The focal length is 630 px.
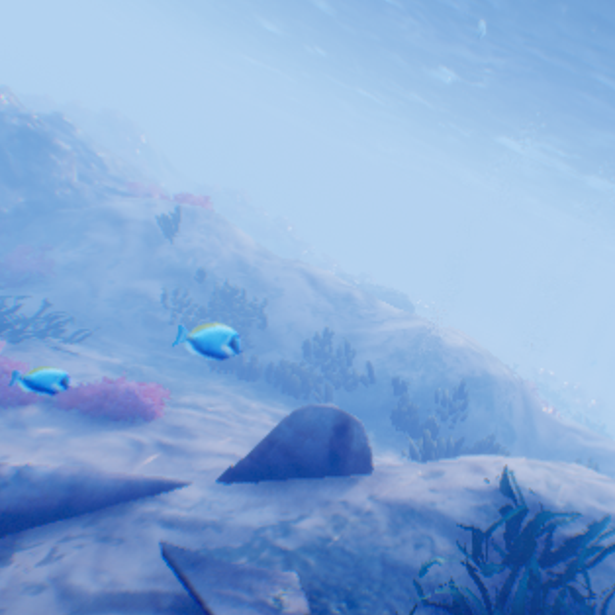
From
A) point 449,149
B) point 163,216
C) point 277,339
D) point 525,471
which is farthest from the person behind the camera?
point 449,149

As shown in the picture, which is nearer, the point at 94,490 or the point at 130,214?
the point at 94,490

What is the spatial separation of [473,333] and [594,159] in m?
23.4

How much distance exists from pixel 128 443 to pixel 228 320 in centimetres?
810

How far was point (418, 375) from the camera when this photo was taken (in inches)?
609

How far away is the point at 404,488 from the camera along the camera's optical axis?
25.3 feet

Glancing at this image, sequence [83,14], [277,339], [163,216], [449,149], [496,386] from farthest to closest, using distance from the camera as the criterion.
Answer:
[83,14] → [449,149] → [163,216] → [277,339] → [496,386]

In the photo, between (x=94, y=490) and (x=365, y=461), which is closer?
(x=94, y=490)

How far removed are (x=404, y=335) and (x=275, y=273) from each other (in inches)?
176

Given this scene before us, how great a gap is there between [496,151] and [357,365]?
95.5ft

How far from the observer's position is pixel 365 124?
2263 inches

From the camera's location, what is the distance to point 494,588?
6.19m

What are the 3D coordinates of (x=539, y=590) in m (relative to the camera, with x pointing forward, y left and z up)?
(5.66, -2.23, -2.71)

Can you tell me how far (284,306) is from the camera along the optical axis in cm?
1783

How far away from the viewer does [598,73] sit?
759 inches

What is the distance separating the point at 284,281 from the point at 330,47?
70.3 feet

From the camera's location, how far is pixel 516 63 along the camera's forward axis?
882 inches

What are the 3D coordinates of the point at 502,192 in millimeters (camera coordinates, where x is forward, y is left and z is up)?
(57822, -18922, 11068)

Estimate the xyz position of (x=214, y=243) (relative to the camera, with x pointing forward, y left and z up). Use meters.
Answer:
(18.91, 2.46, 1.83)

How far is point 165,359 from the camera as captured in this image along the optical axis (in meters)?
15.7

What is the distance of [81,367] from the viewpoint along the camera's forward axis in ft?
44.6

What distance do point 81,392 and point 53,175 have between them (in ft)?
36.9

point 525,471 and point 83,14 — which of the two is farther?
point 83,14
